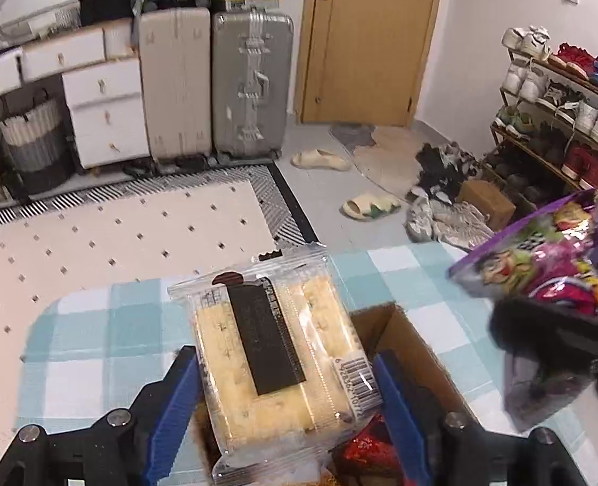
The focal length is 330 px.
[request] Which object has the greater depth, the surface at x=263, y=252 or the surface at x=313, y=395?
[reply] the surface at x=263, y=252
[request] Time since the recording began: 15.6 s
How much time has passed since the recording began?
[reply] 15.6 s
[request] Am I right that the cardboard box located at x=410, y=339 is closer to the camera than the point located at x=277, y=360, or not? (yes/no)
[reply] no
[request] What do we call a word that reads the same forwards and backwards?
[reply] It is called a palindrome.
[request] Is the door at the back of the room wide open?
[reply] No, the door is shut.
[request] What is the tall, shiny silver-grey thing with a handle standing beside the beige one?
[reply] It is a hard-shell suitcase.
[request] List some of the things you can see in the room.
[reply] Suitcases, shoes, drawers, a door, packaged food
